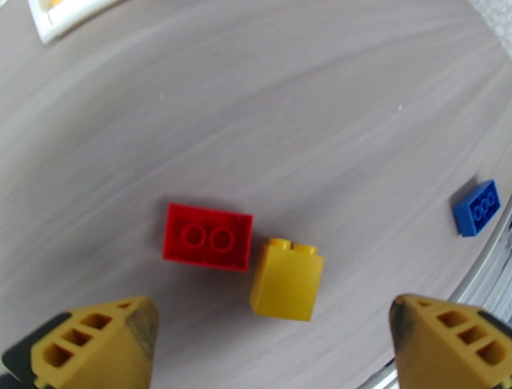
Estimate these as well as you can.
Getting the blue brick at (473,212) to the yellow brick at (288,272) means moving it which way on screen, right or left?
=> left
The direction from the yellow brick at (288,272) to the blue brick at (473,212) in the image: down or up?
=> up
